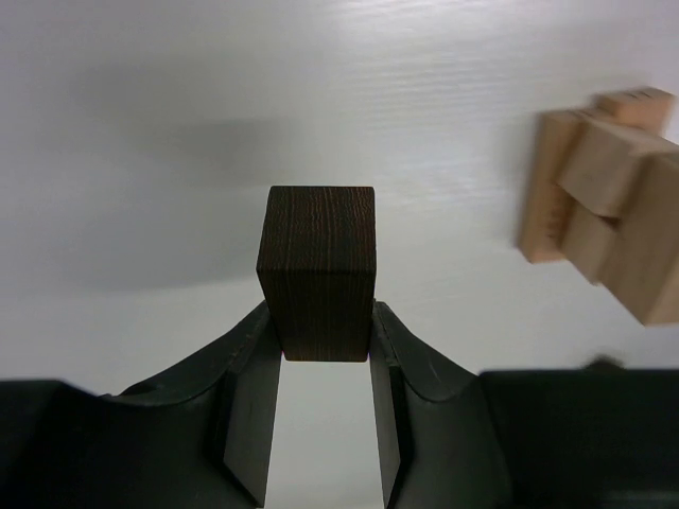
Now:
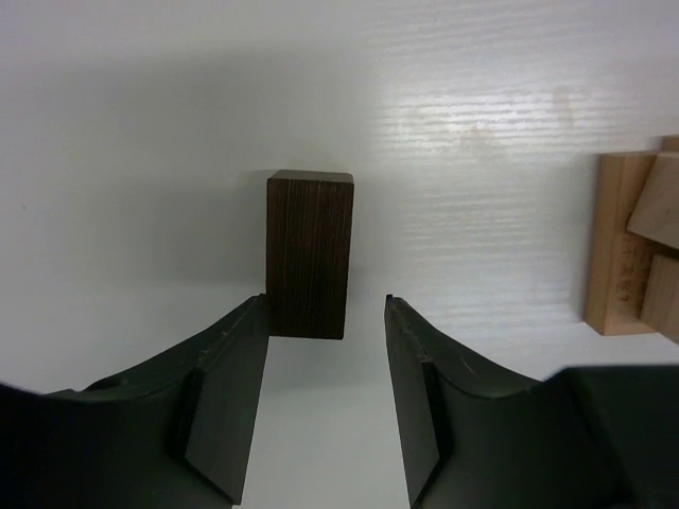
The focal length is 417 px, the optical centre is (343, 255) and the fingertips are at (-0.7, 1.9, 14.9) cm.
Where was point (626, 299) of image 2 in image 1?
[551, 236]
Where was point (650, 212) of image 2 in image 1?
[575, 174]
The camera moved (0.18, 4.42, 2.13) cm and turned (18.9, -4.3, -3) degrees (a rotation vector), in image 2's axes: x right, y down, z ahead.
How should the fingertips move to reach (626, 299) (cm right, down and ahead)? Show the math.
Match in image 1: (551, 236)
Lens distortion: small
Corrected for the turn = (551, 236) rotated by (-18.9, 4.3, 3) degrees = (600, 392)
Disparity in y = 392 − 299 = 93 px
Pixels from centre = 392 − 255 = 137 px
Depth = (focal length × move down − pixels from centre × move ahead) / disparity = (417 × 4.42 − 137 × 2.13) / 93 = (1843.14 − 291.81) / 93 = 1551.33 / 93 = 16.7 cm
Right of the camera ≈ 11.5 cm
Down from the camera ≈ 1.8 cm
From the fingertips = (right, down, depth) − fingertips = (11.5, 1.8, 16.7) − (-0.7, 1.9, 14.9) = (12.2, -0.1, 1.8) cm
Between the fingers? no
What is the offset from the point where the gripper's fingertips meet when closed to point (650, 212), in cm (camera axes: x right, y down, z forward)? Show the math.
Match in image 1: (575, 174)
Lens distortion: small
Corrected for the turn = (575, 174) rotated by (-18.9, 4.3, 3) degrees = (617, 326)
Disparity in y = 326 − 212 = 114 px
Pixels from centre = 326 − 255 = 71 px
Depth = (focal length × move down − pixels from centre × move ahead) / disparity = (417 × 4.42 − 71 × 2.13) / 114 = (1843.14 − 151.23) / 114 = 1691.91 / 114 = 14.8 cm
Right of the camera ≈ 11.1 cm
Down from the camera ≈ -1.5 cm
From the fingertips = (right, down, depth) − fingertips = (11.1, -1.5, 14.8) − (-0.7, 1.9, 14.9) = (11.8, -3.4, -0.1) cm
Between the fingers? no
